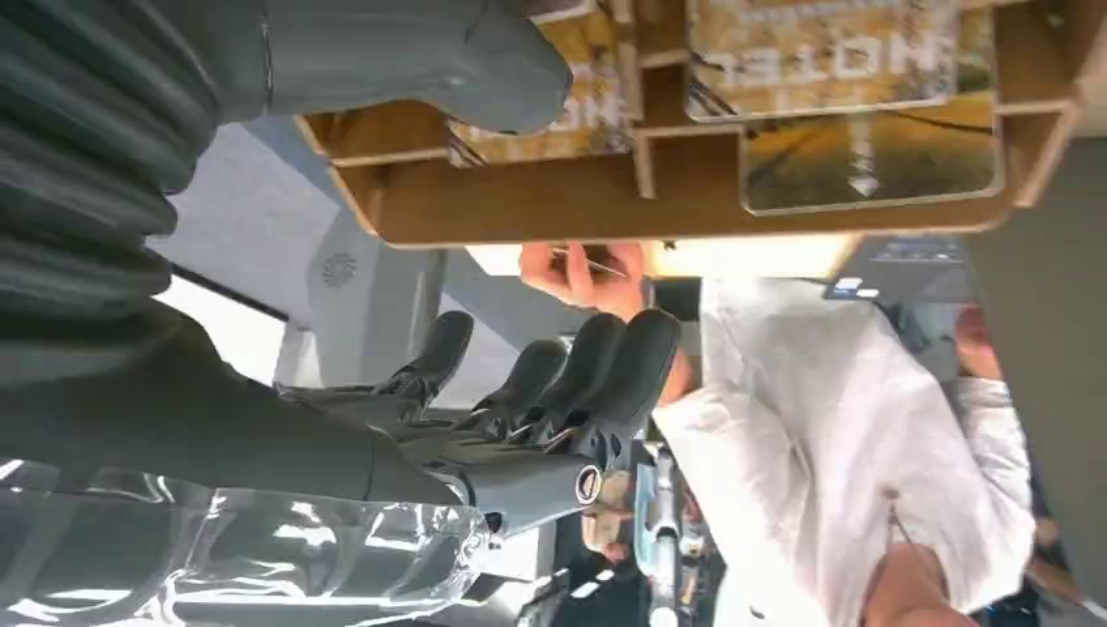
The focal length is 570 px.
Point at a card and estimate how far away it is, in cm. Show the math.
Pixel: (794, 58)
Opposite edges: (691, 60), (953, 60)
Size in pixels = 953 - 691 = 262 px
Actual size ≈ 5.4 cm
Distance = focal length · actual size / size in pixels = 570 · 5.4 / 262 = 11.7 cm
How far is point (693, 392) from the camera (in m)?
0.77
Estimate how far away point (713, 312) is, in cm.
96.1
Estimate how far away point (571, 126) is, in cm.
15.6
